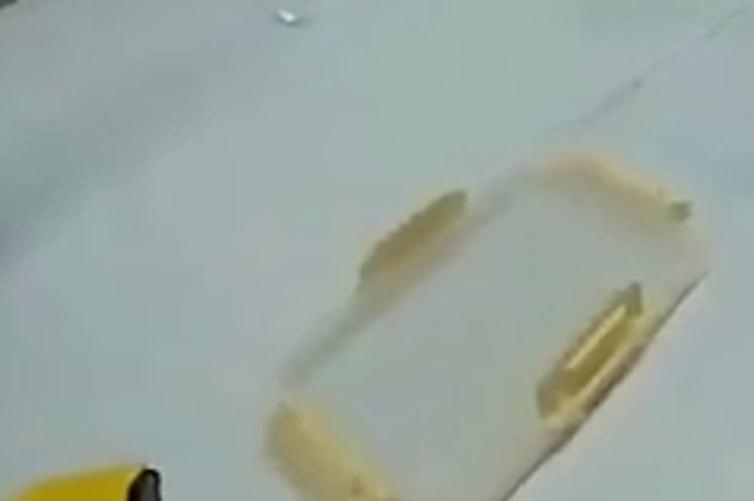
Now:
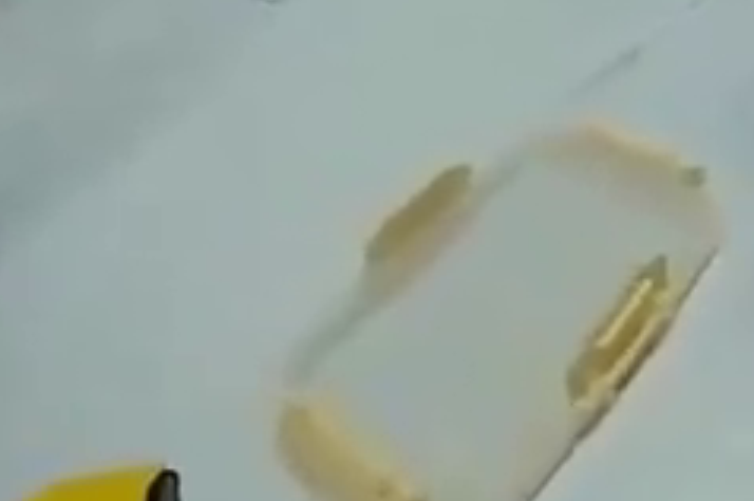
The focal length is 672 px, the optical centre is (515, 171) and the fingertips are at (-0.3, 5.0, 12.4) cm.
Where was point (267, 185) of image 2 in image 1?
[276, 202]
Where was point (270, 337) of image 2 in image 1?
[269, 343]
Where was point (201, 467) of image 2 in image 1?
[182, 467]
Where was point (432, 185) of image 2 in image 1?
[428, 209]
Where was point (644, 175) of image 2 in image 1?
[631, 208]
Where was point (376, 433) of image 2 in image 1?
[357, 439]
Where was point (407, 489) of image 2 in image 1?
[380, 490]
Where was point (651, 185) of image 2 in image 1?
[637, 217]
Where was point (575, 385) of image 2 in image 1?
[544, 403]
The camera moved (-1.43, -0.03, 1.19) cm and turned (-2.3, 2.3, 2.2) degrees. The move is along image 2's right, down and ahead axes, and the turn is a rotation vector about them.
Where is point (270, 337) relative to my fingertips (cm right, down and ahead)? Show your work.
Same point in image 1: (269, 343)
Lens distortion: too large to triangulate
Estimated depth ≈ 25.7 cm
Right of the camera ≈ -10.0 cm
Down from the camera ≈ 6.8 cm
Offset = (right, down, depth) − fingertips = (-10.0, 6.8, 25.7) − (-0.3, 5.0, 12.4) = (-9.7, 1.8, 13.3) cm
Would closing now pinch that exact spot? no
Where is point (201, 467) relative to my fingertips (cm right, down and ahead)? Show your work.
Same point in image 1: (182, 467)
Lens distortion: too large to triangulate
Estimated depth ≈ 21.3 cm
Right of the camera ≈ -11.7 cm
Down from the camera ≈ 11.0 cm
Offset = (right, down, depth) − fingertips = (-11.7, 11.0, 21.3) − (-0.3, 5.0, 12.4) = (-11.4, 6.0, 8.9) cm
Would closing now pinch that exact spot? no
